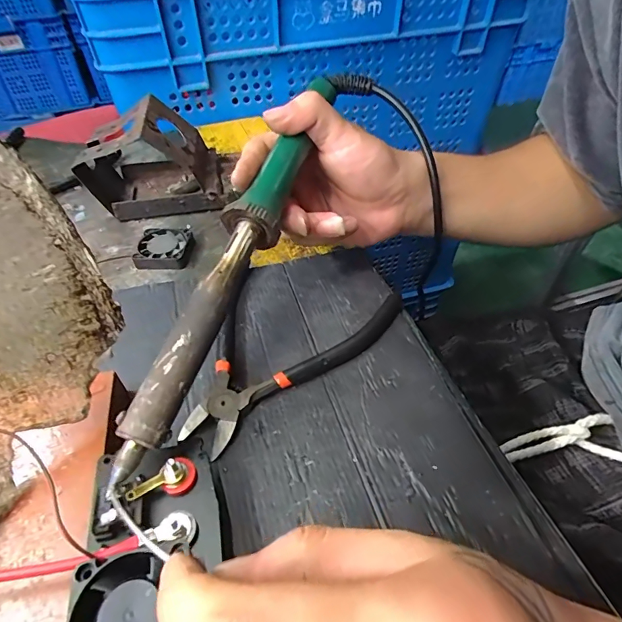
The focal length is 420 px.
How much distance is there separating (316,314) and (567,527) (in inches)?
8.59

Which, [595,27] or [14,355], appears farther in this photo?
[595,27]

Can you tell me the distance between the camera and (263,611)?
3.87 inches

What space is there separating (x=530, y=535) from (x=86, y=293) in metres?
0.234

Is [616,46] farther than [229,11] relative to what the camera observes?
No

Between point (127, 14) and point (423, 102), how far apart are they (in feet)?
1.284

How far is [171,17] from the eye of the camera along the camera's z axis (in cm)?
45.1

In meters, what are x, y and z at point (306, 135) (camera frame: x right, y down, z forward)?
(-0.003, -0.106, 0.255)

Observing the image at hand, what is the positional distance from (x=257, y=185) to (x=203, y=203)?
0.164m

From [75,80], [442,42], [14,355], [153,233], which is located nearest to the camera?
[14,355]

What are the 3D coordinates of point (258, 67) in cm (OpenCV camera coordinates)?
(-6.4, -29.6, 51.2)

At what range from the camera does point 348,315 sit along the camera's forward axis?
29.0 cm

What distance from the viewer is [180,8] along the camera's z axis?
44.7 centimetres

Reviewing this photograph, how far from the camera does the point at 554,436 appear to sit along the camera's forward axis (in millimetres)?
306

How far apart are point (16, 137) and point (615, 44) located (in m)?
0.538

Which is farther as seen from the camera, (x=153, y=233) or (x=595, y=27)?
(x=153, y=233)

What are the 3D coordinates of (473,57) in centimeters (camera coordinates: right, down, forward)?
(22.2, -34.7, 57.5)

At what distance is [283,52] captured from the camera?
50.5 centimetres

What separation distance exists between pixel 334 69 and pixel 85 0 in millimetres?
283

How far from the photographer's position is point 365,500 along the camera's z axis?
206 millimetres

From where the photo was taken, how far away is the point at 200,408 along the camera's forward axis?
0.764 feet

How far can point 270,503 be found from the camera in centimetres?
20.6

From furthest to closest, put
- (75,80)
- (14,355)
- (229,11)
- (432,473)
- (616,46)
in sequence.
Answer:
(75,80)
(229,11)
(616,46)
(432,473)
(14,355)
